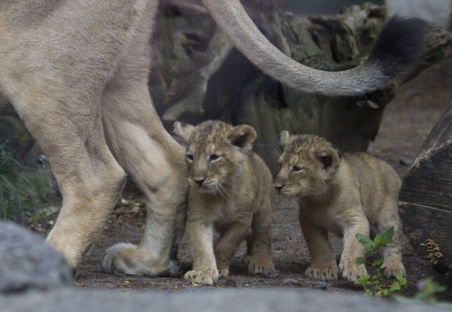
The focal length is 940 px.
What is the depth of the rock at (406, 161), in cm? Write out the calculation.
Edges: (399, 160), (413, 161)
True span ≈ 23.6 cm
Span in pixels = √((413 − 399)² + (161 − 160)²) = 14 px
Distance = focal length × true span ÷ span in pixels = 940 × 23.6 ÷ 14 = 1584.6 cm
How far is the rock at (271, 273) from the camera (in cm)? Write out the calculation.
Edges: (261, 273), (278, 273)
True span ≈ 13.6 cm
Span in pixels = 278 − 261 = 17 px
Distance = focal length × true span ÷ span in pixels = 940 × 13.6 ÷ 17 = 752.0 cm
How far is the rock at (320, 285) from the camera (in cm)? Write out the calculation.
Edges: (311, 285), (327, 287)
True span ≈ 11.4 cm
Span in pixels = √((327 − 311)² + (287 − 285)²) = 16 px
Distance = focal length × true span ÷ span in pixels = 940 × 11.4 ÷ 16 = 669.8 cm
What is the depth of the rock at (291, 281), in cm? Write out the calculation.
Edges: (282, 281), (298, 281)
True span ≈ 12.4 cm
Span in pixels = 298 − 282 = 16 px
Distance = focal length × true span ÷ span in pixels = 940 × 12.4 ÷ 16 = 728.5 cm
